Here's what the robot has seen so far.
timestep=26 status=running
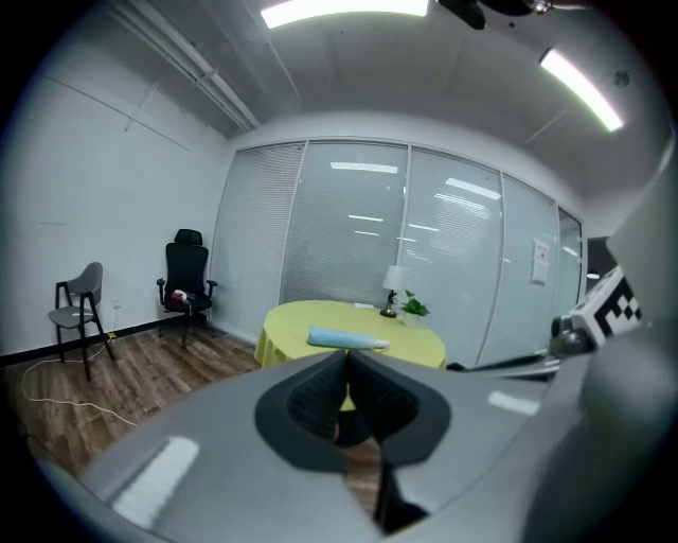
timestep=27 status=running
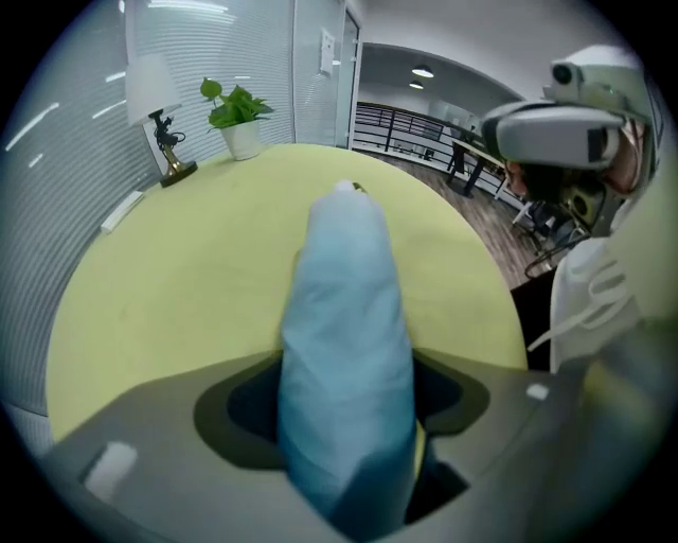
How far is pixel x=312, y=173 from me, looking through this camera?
About 0.28 m
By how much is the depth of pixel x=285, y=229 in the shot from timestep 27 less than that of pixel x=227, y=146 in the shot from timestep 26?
1.48 m
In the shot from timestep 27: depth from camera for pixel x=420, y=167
About 2.28 m
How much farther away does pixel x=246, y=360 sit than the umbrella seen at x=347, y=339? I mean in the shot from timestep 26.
About 0.71 m
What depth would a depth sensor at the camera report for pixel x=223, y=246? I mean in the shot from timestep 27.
About 0.16 m
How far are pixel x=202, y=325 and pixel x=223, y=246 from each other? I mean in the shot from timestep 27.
About 0.09 m
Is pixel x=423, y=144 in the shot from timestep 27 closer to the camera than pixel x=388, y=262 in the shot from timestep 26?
No
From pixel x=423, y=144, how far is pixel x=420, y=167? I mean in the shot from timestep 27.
About 0.49 m
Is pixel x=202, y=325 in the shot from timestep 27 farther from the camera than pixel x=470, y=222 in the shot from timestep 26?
No
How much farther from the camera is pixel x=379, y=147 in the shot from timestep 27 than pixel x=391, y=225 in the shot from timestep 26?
1.13 m
